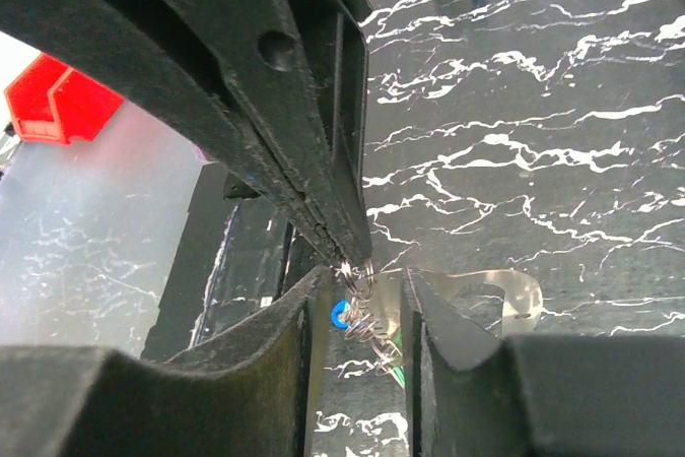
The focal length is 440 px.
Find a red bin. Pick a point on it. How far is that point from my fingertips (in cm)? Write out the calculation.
Where the fingertips would meet: pixel (363, 275), depth ~ 14.9 cm
Red bin: pixel (64, 106), depth ~ 56.1 cm
Forward = object depth - fingertip depth = 56.1 - 14.9 = 41.2 cm
Right of the fingertips ~ -40.7 cm
Down from the fingertips ~ -16.8 cm
Total distance = sqrt(forward**2 + right**2 + down**2) = sqrt(41.2**2 + (-40.7)**2 + (-16.8)**2) = 60.3 cm
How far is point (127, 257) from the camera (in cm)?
45.2
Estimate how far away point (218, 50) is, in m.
0.092
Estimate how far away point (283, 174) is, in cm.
12.3
